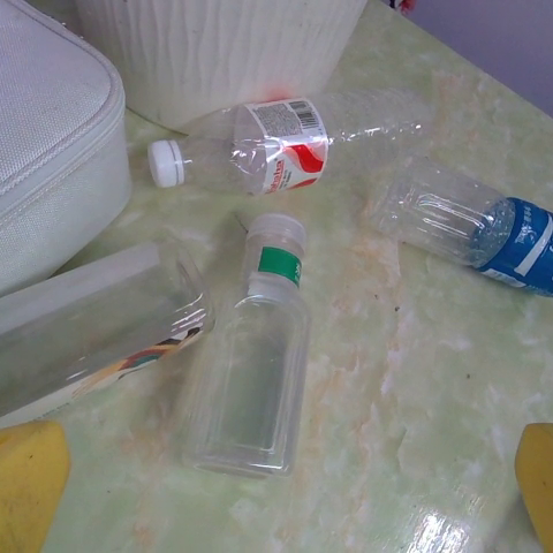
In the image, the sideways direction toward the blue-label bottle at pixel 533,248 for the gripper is right.
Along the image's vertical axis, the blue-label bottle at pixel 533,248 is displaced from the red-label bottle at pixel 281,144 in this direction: down.
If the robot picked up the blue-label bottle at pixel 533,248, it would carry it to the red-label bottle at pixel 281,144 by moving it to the left in the frame.
